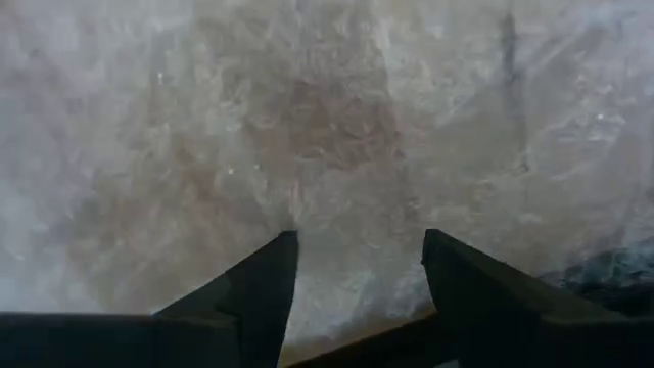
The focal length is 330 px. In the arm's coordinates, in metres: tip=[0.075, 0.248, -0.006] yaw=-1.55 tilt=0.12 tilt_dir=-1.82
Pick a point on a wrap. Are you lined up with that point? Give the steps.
Wrap: pixel (307, 133)
Going straight down, the gripper lands at: (359, 241)
Offset right in the picture ≈ -0.015 m
Offset up in the picture ≈ 0.035 m
Picture right, in the arm's axes = (cos(yaw), sin(yaw)) = (cos(-1.55), sin(-1.55)) = (0.021, -1.000)
Picture up, in the arm's axes = (-sin(yaw), cos(yaw)) = (1.000, 0.021)
Move = offset right * picture right + offset up * picture up = -0.015 * (0.021, -1.000) + 0.035 * (1.000, 0.021) = (0.035, 0.016) m
Target = tip + move = (0.075, 0.248) + (0.035, 0.016) = (0.110, 0.264) m
Length of the move = sqrt(0.035^2 + 0.016^2) = 0.038 m
Lined up (within 0.02 m)? 0.038 >= 0.02, so no
